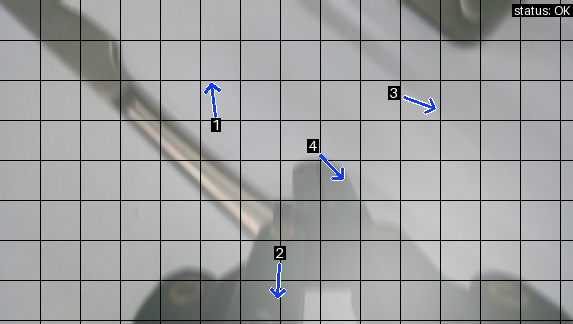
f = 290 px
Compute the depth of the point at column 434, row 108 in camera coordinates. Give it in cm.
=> 11.8
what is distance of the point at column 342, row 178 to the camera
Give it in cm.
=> 8.7
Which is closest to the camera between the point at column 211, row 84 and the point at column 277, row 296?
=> point at column 277, row 296
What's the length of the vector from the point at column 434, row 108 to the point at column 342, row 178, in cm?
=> 6.0
